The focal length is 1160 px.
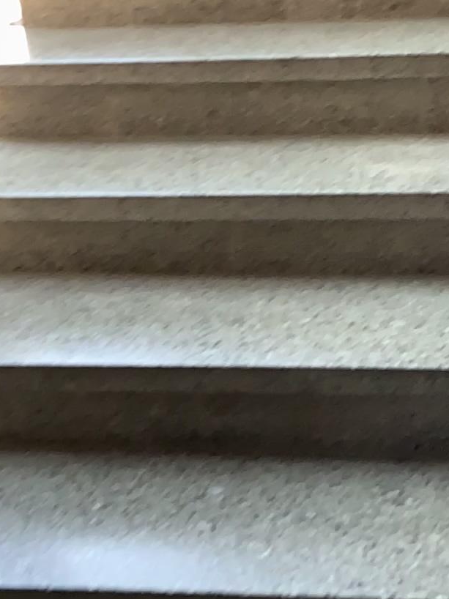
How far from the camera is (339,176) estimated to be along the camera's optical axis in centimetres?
182

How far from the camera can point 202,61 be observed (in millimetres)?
2102

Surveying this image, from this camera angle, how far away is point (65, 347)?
1710 millimetres

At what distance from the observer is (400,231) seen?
178 cm

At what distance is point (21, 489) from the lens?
1546mm

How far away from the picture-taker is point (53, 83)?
7.01 feet

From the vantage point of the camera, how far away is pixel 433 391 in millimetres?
1612

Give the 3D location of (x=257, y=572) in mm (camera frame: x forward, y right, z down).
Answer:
(1450, 42, 337)

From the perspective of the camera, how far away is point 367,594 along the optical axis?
1.40 metres

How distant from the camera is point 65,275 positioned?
6.13 ft
